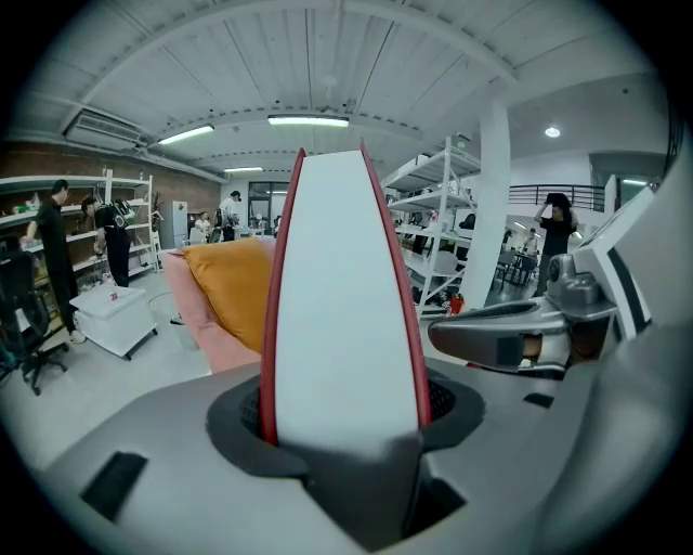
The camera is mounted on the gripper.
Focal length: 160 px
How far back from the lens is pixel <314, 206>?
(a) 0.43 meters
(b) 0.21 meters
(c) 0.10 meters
(c)
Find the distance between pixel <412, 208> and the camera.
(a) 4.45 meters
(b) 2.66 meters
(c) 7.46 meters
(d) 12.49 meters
(b)
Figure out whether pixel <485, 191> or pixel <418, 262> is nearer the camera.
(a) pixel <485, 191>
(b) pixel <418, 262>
(a)
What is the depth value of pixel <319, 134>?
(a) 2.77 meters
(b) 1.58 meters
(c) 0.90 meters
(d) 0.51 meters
(a)
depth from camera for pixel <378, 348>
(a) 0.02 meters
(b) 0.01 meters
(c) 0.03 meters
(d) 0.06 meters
(d)
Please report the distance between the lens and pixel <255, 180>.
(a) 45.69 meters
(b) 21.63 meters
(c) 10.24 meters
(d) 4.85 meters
(d)
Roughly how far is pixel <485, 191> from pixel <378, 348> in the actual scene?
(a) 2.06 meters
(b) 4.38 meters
(a)
